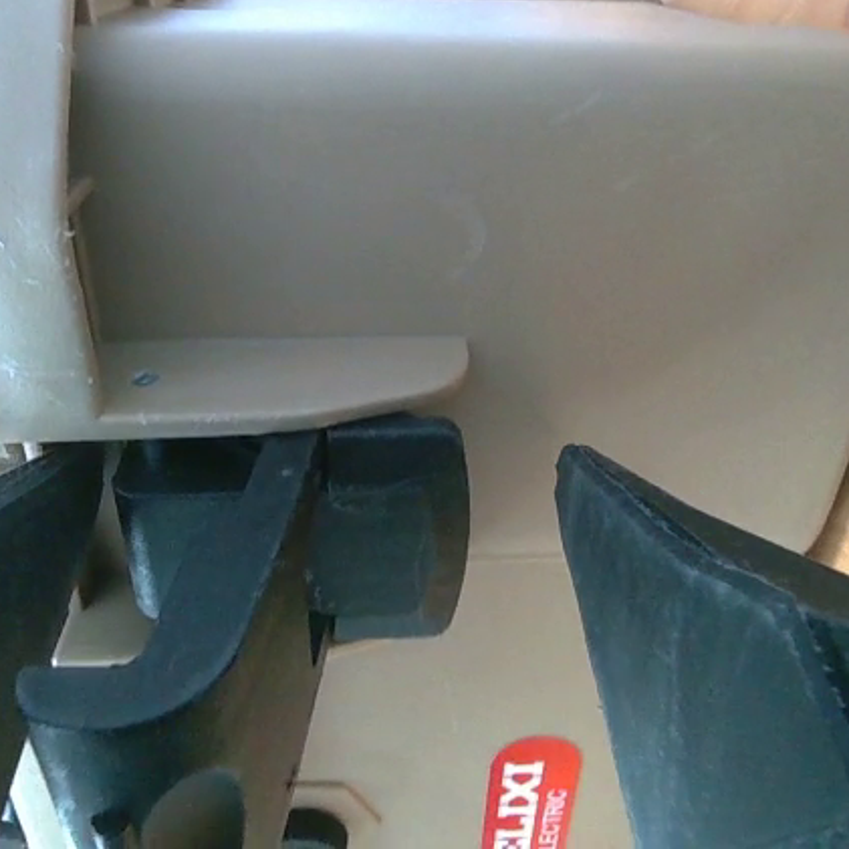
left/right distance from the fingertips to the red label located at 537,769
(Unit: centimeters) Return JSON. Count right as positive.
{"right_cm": 5.8}

